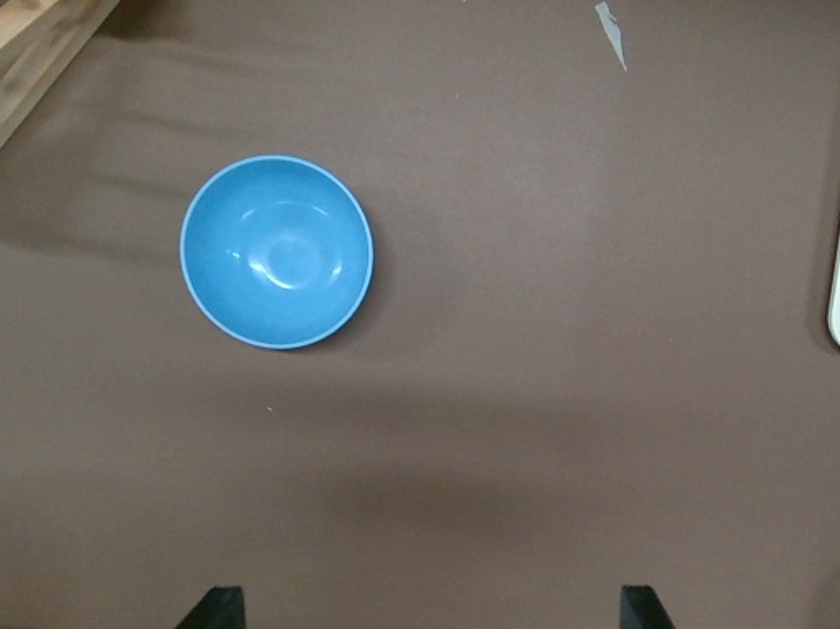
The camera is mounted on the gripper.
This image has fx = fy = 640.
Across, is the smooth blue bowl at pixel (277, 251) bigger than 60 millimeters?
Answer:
Yes
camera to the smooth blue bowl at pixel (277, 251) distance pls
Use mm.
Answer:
Depth: 481 millimeters.
